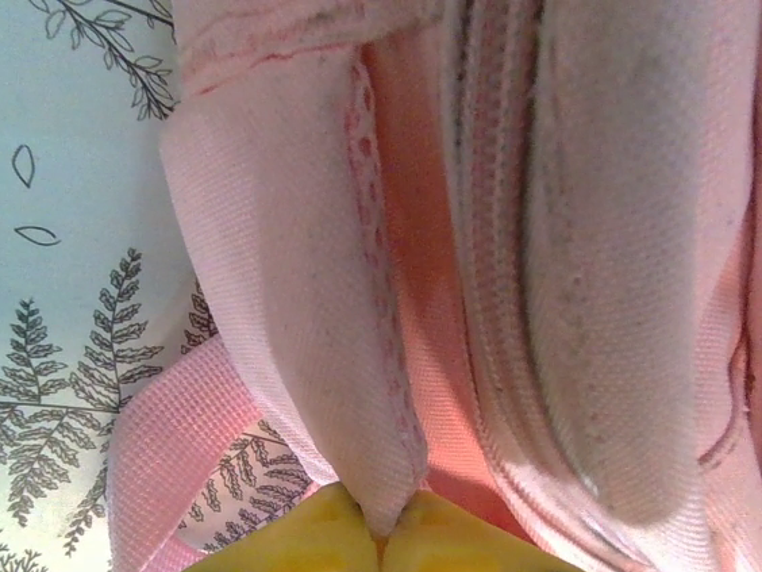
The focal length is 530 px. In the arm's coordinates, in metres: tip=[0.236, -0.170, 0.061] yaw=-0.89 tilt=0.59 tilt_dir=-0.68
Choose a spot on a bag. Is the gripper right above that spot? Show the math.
Bag: pixel (489, 229)
Spot straight below the gripper: (284, 423)
Gap right in the image ~ 0.017 m
Gap up in the image ~ 0.050 m
Image right, in the arm's axes = (cos(yaw), sin(yaw)) = (cos(-0.89), sin(-0.89)) = (0.629, -0.777)
Image up, in the arm's axes = (-sin(yaw), cos(yaw)) = (0.777, 0.629)
Move = gap right * image right + gap up * image up = 0.017 * (0.629, -0.777) + 0.050 * (0.777, 0.629) = (0.050, 0.018) m
New position = tip + move = (0.236, -0.170) + (0.050, 0.018) = (0.286, -0.152) m
Length of the move = sqrt(0.050**2 + 0.018**2) = 0.053 m
Lined up (within 0.02 m)? 0.053 >= 0.02, so no
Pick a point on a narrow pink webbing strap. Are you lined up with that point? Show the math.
Narrow pink webbing strap: pixel (177, 426)
Spot straight below the gripper: (284, 423)
Gap right in the image ~ -0.023 m
Gap up in the image ~ 0.006 m
Image right, in the arm's axes = (cos(yaw), sin(yaw)) = (cos(-0.89), sin(-0.89)) = (0.629, -0.777)
Image up, in the arm's axes = (-sin(yaw), cos(yaw)) = (0.777, 0.629)
Move = gap right * image right + gap up * image up = -0.023 * (0.629, -0.777) + 0.006 * (0.777, 0.629) = (-0.010, 0.022) m
New position = tip + move = (0.236, -0.170) + (-0.010, 0.022) = (0.226, -0.148) m
Length of the move = sqrt((-0.010)**2 + 0.022**2) = 0.024 m
Lined up (within 0.02 m)? 0.024 >= 0.02, so no
